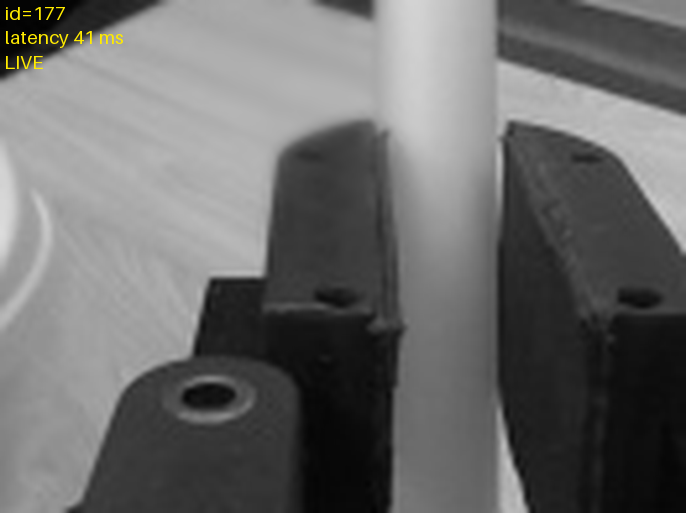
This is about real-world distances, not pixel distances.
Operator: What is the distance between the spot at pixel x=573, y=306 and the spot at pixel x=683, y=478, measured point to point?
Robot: 0.012 m
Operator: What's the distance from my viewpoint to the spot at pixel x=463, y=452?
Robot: 0.090 m
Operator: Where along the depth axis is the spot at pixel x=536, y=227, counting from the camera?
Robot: 0.081 m
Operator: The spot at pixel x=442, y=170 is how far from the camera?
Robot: 0.089 m
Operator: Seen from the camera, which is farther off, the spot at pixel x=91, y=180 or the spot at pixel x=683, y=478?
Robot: the spot at pixel x=91, y=180
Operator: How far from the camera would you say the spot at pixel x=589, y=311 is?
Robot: 0.070 m
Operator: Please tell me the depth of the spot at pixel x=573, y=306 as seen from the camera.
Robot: 0.072 m
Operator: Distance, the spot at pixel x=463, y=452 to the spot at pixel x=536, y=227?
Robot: 0.020 m
